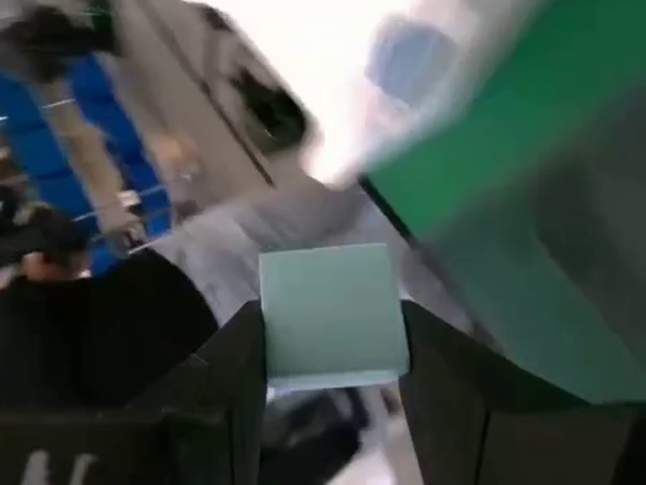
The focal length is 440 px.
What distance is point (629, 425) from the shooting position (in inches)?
1.64

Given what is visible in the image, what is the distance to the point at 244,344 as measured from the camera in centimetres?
7.7

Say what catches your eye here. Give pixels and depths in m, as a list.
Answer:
- pale mint block [335, 317]: 0.095 m

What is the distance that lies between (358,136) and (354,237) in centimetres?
50.3

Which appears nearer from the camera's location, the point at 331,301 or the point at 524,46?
the point at 331,301

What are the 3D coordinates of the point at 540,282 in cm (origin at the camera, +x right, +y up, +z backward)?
(11.6, -2.1, -24.3)

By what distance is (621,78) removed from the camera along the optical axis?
0.173m

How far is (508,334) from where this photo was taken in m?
0.279

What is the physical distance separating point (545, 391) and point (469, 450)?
0.048 ft

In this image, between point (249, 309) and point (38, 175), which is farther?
point (38, 175)

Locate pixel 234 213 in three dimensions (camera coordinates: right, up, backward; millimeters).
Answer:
(-139, 45, -670)

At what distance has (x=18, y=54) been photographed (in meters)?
0.534

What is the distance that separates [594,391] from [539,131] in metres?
0.142

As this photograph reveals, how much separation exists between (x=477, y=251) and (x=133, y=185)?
2354 millimetres

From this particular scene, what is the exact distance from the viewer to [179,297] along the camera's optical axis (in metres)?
0.588

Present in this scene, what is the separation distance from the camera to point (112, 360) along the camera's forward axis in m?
0.531

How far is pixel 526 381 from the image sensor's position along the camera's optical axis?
0.222ft

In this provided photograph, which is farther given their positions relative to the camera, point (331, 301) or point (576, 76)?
point (576, 76)
